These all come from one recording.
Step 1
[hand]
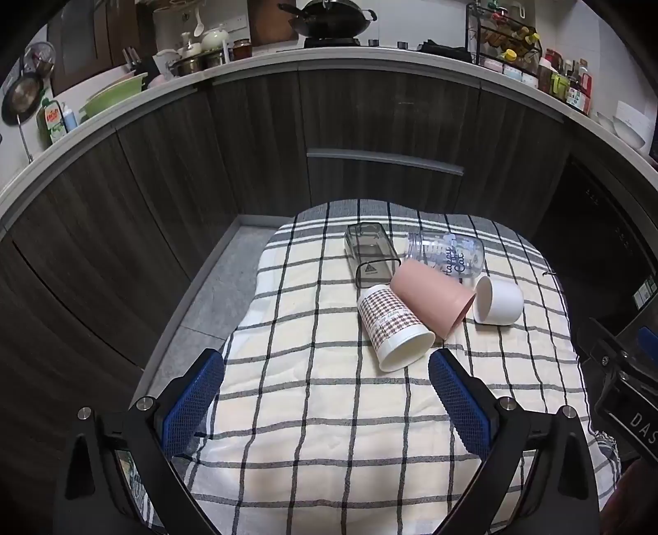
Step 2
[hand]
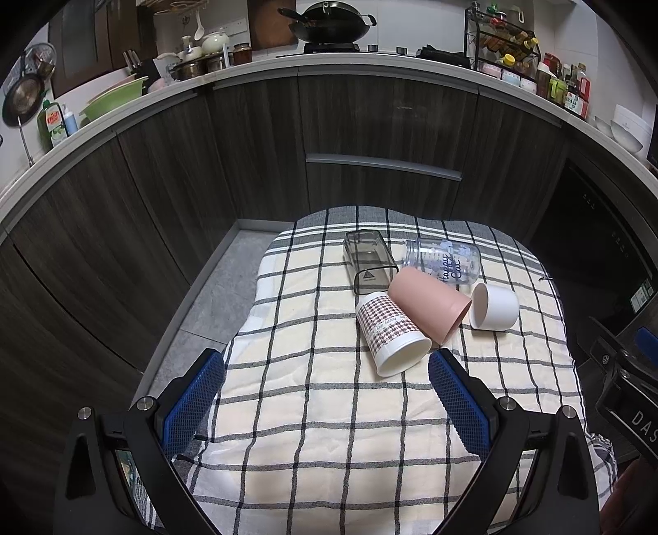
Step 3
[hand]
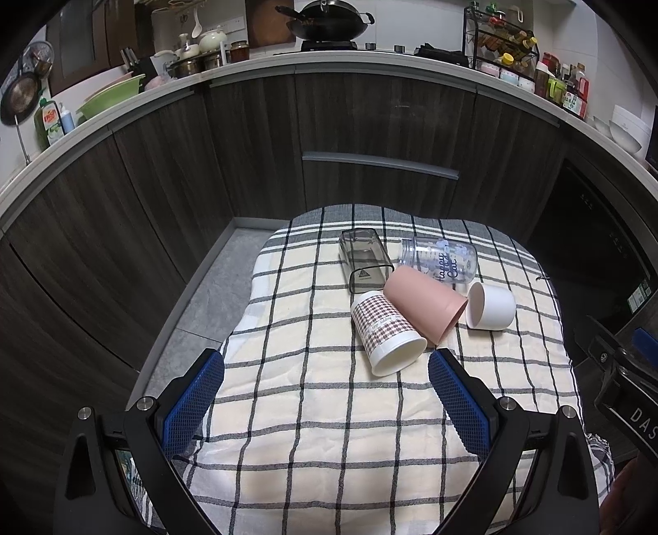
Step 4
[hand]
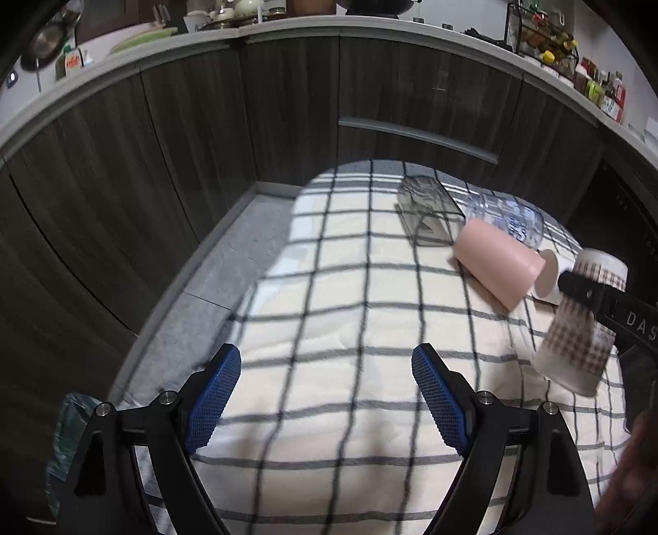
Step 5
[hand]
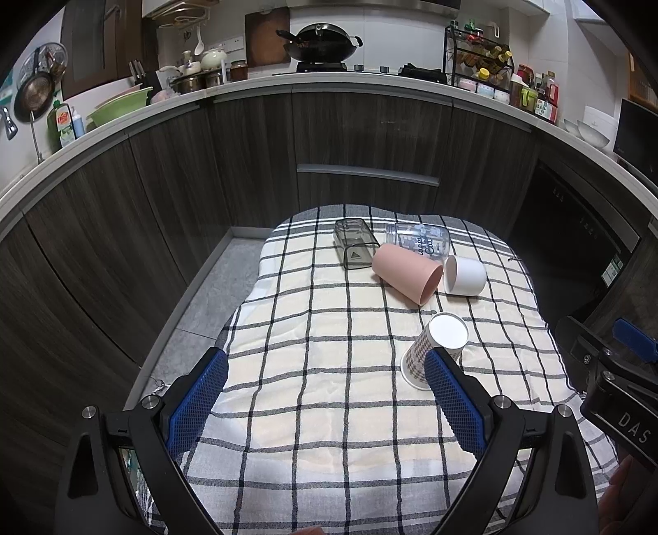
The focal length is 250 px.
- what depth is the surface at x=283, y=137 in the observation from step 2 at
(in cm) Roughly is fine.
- The distance between the lens and the surface at x=283, y=137 in the observation from step 2 is 84 cm.
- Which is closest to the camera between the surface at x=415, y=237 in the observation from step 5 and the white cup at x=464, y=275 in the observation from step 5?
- Comparing the surface at x=415, y=237 in the observation from step 5 with the white cup at x=464, y=275 in the observation from step 5, the nearer to the camera is the white cup at x=464, y=275 in the observation from step 5.
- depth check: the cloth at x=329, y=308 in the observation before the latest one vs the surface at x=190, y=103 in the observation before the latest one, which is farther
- Of the two, the cloth at x=329, y=308 in the observation before the latest one and the surface at x=190, y=103 in the observation before the latest one, the farther is the surface at x=190, y=103 in the observation before the latest one.
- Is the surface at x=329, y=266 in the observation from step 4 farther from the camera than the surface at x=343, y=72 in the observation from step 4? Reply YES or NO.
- NO
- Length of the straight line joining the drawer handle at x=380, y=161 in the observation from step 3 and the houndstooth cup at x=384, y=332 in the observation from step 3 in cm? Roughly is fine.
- A string stretched from the drawer handle at x=380, y=161 in the observation from step 3 to the houndstooth cup at x=384, y=332 in the observation from step 3 would measure 75 cm.
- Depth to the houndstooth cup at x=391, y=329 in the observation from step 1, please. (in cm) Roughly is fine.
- The houndstooth cup at x=391, y=329 in the observation from step 1 lies at roughly 27 cm from the camera.
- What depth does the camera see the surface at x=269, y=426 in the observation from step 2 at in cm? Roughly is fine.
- The z-distance from the camera to the surface at x=269, y=426 in the observation from step 2 is 26 cm.
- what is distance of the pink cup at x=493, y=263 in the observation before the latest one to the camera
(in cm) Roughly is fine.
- The camera sees the pink cup at x=493, y=263 in the observation before the latest one at a depth of 23 cm.
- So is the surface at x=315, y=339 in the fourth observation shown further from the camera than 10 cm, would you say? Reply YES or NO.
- YES
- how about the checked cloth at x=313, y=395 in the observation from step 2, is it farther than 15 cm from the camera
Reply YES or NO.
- YES
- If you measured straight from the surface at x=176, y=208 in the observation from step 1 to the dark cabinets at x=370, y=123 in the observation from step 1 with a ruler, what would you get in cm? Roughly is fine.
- As the crow flies, the surface at x=176, y=208 in the observation from step 1 to the dark cabinets at x=370, y=123 in the observation from step 1 is 74 cm.
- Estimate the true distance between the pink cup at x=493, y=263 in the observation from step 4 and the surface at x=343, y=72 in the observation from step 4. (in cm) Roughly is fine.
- The distance from the pink cup at x=493, y=263 in the observation from step 4 to the surface at x=343, y=72 in the observation from step 4 is 78 cm.
